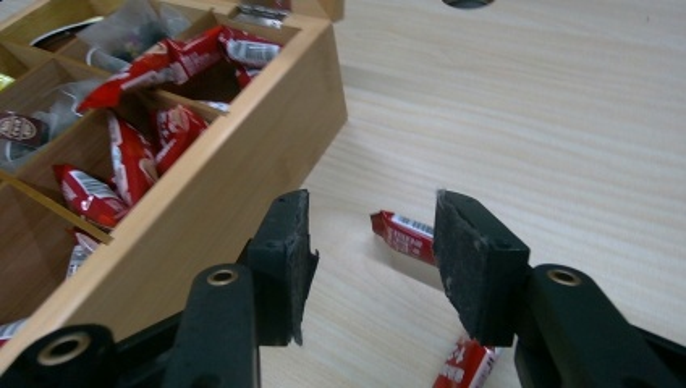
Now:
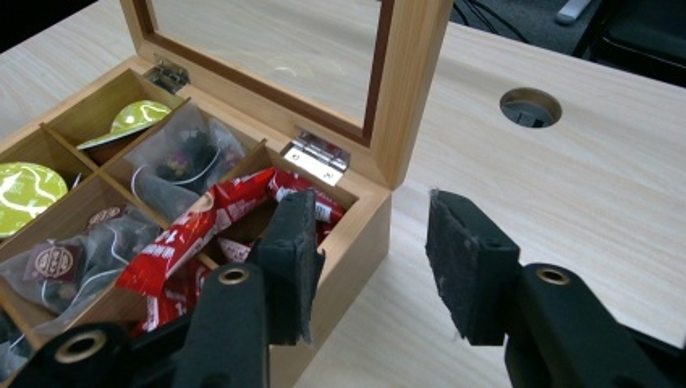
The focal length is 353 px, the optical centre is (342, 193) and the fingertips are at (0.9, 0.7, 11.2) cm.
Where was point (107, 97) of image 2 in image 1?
[58, 12]
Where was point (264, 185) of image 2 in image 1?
[215, 39]
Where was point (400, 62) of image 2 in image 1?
out of view
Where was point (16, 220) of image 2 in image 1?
out of view
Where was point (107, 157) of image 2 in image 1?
[61, 45]
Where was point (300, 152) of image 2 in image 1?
[247, 15]
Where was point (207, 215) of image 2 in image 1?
[161, 58]
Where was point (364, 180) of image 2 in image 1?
[307, 17]
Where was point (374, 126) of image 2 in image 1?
out of view
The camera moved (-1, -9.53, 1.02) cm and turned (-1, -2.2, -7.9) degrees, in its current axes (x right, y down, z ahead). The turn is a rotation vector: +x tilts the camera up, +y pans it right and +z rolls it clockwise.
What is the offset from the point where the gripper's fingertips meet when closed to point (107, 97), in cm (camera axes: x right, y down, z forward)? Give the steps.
Match in image 1: (58, 12)
Lens distortion: small
Without the rotation = (58, 12) rotated by (1, 2.2, 7.9) degrees = (104, -26)
Parallax in y = -26 - 97 = -123 px
Pixels from centre = -26 - 193 = -219 px
Depth = (focal length * move down - pixels from centre * move ahead) / parallax = (353 * (-9.53) - (-219) * 1.02) / (-123) = (-3364.09 - (-223.38)) / (-123) = -3140.71 / (-123) = 25.5 cm
Right of the camera: about -17.2 cm
Down from the camera: about -7.0 cm
Offset = (right, down, depth) - fingertips = (-17.2, -7.0, 25.5) - (0.9, 0.7, 11.2) = (-18.1, -7.7, 14.3) cm
Would the fingertips close on that exact spot? no
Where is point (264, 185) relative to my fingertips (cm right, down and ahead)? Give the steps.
Match in image 1: (215, 39)
Lens distortion: small
Without the rotation = (215, 39) rotated by (1, 2.2, 7.9) degrees = (252, 18)
Parallax in y = 18 - 185 = -167 px
Pixels from centre = 18 - 193 = -175 px
Depth = (focal length * move down - pixels from centre * move ahead) / parallax = (353 * (-9.53) - (-175) * 1.02) / (-167) = (-3364.09 - (-178.5)) / (-167) = -3185.59 / (-167) = 19.1 cm
Right of the camera = (x - centre x) * depth / focal length = (264 - 342) * 19.1 / 353 = -4.2 cm
Down from the camera = (y - centre y) * depth / focal length = (185 - 193) * 19.1 / 353 = -0.4 cm
Offset = (right, down, depth) - fingertips = (-4.2, -0.4, 19.1) - (0.9, 0.7, 11.2) = (-5.1, -1.1, 7.9) cm
Would the fingertips close on that exact spot? no
